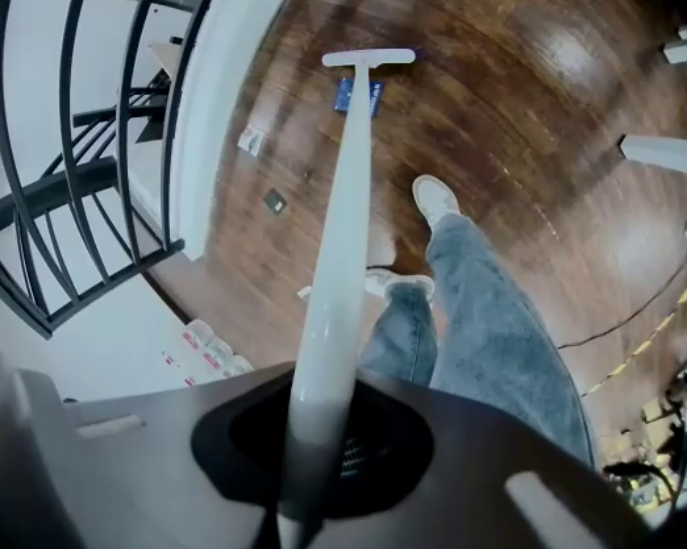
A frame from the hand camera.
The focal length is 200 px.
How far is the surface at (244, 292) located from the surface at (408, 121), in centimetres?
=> About 115.9 centimetres.
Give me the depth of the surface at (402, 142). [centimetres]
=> Approximately 48.4 centimetres.
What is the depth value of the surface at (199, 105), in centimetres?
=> It's 47.6 centimetres away.
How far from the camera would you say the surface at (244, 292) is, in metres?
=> The surface at (244, 292) sits about 1.116 metres away.
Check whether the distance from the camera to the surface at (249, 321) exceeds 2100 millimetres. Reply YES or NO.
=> NO.
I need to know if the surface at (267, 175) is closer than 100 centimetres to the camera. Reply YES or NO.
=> YES.
